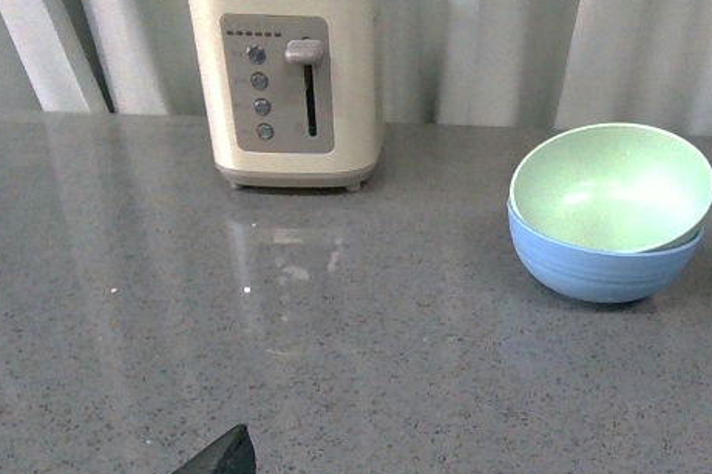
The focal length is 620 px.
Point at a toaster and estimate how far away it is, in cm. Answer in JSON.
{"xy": [284, 25], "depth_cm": 47.7}
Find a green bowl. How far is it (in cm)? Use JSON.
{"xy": [627, 187], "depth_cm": 45.4}
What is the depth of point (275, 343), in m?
0.376
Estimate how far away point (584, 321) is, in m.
0.409
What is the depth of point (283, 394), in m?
0.335
